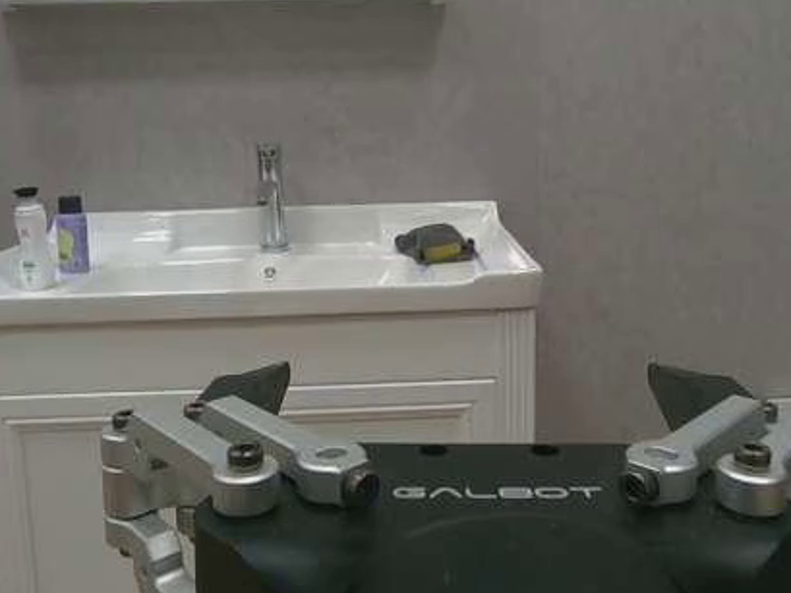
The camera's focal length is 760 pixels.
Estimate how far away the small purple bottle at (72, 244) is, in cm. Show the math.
Real span ≈ 11.5 cm
Endpoints: (69, 195), (74, 272)
Span in the image = sqrt((74 - 69)^2 + (272 - 195)^2) = 77 px
Distance = focal length * real span / span in the image = 760 * 11.5 / 77 = 113.5 cm
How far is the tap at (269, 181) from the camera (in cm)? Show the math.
Real span ≈ 17.5 cm
Endpoints: (266, 143), (275, 249)
Span in the image = sqrt((275 - 266)^2 + (249 - 143)^2) = 106 px
Distance = focal length * real span / span in the image = 760 * 17.5 / 106 = 125.5 cm
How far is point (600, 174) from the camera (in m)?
1.32
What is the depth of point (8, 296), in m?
0.87
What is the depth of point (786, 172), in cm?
133.5
